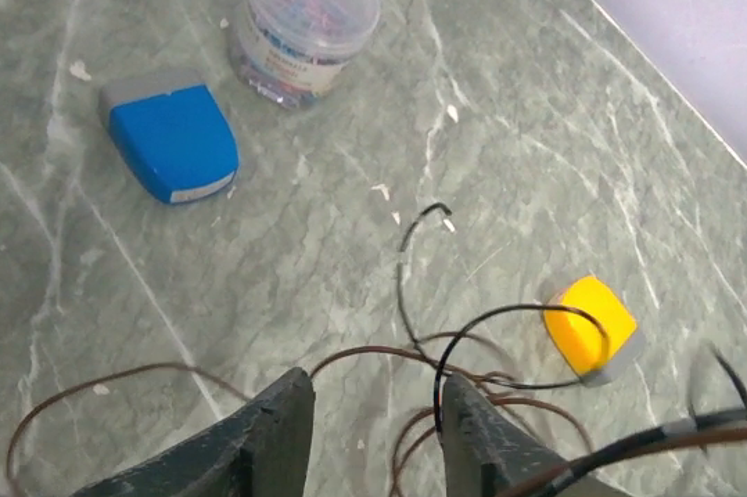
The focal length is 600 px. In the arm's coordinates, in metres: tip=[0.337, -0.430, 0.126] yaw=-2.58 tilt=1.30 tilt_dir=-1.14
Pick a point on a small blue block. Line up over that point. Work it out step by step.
Small blue block: at (162, 116)
Spot straight below the gripper: (262, 449)
Offset right in the image ~ -0.062 m
Offset up in the image ~ 0.127 m
Image right, in the arm's axes = (cos(yaw), sin(yaw)) = (cos(-2.58), sin(-2.58)) = (-0.846, -0.533)
Image up, in the arm's axes = (-sin(yaw), cos(yaw)) = (0.533, -0.846)
Move = offset right * image right + offset up * image up = -0.062 * (-0.846, -0.533) + 0.127 * (0.533, -0.846) = (0.120, -0.074) m
New position = tip + move = (0.337, -0.430) + (0.120, -0.074) = (0.457, -0.504) m
Length of the move = sqrt(0.120**2 + (-0.074)**2) = 0.141 m
Lined up before moving (within 0.02 m)? 0.141 >= 0.02, so no
